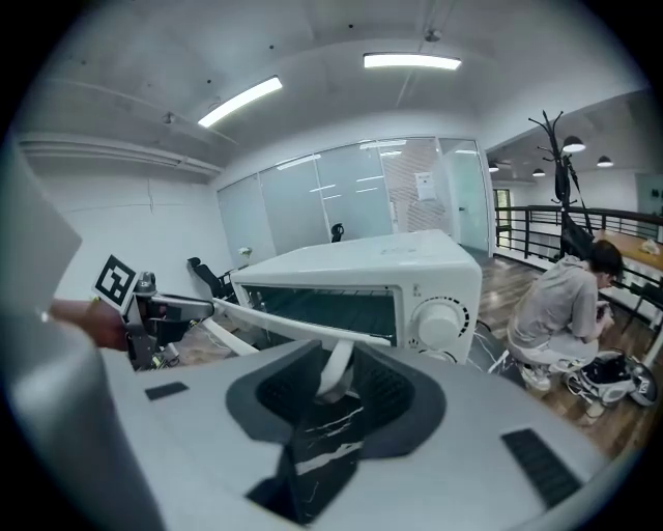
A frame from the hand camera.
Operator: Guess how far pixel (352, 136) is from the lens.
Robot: Depth: 7.4 ft.
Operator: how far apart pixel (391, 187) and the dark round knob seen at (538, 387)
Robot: I don't see the dark round knob anywhere in the frame.
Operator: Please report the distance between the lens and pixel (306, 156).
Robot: Looks like 7.8 ft.
